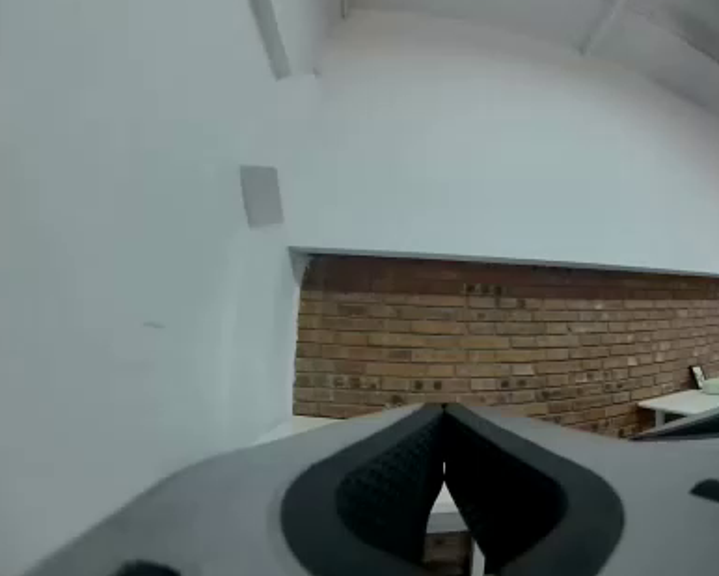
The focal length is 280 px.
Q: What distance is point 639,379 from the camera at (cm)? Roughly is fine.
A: 92 centimetres
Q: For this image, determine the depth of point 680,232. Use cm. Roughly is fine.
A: 87 centimetres
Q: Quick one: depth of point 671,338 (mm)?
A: 918 millimetres
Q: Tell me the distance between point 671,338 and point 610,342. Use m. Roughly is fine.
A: 0.48 metres
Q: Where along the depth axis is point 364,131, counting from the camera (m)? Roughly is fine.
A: 1.19 metres
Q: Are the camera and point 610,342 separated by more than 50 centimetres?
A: yes
